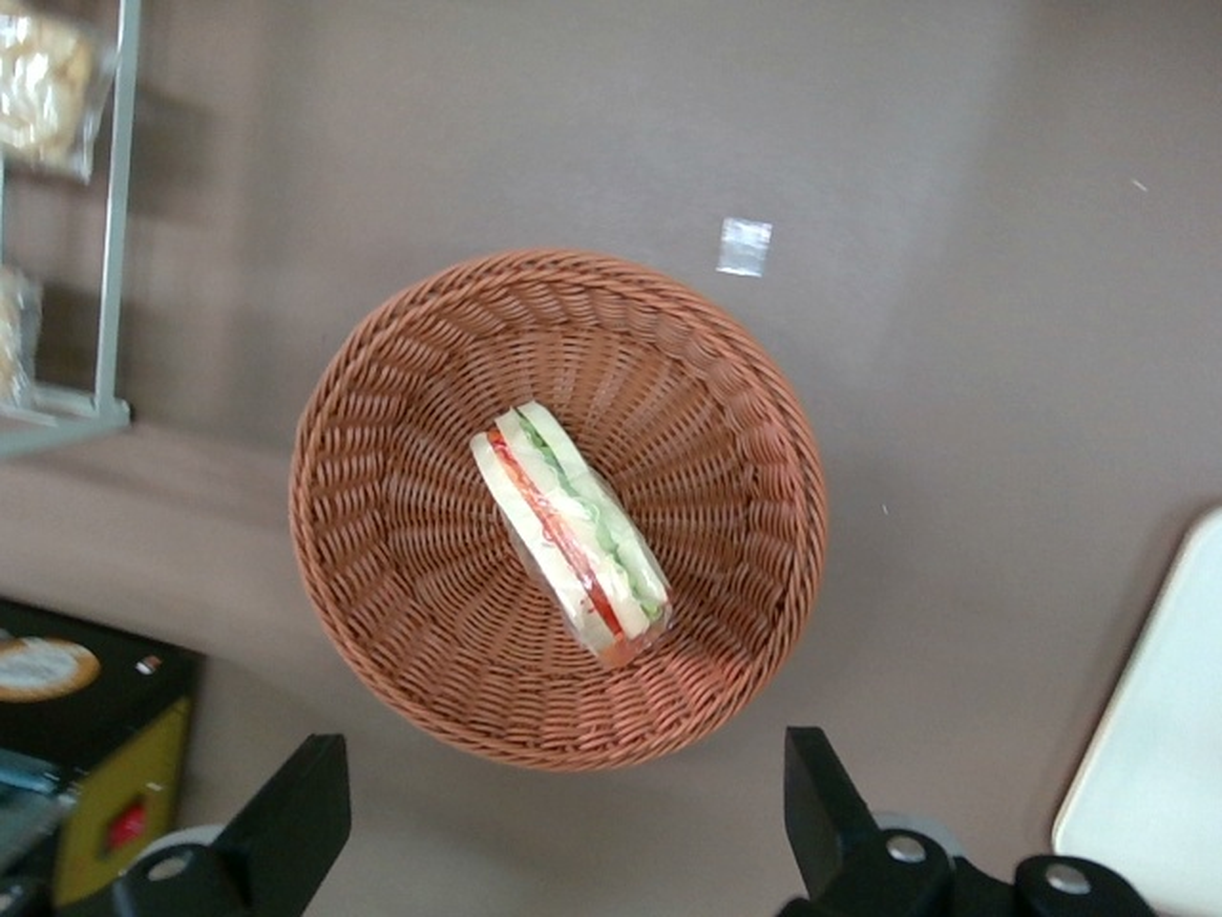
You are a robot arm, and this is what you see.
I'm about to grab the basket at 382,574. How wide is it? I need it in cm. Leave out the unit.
29.1

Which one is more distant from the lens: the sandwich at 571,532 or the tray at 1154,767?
tray

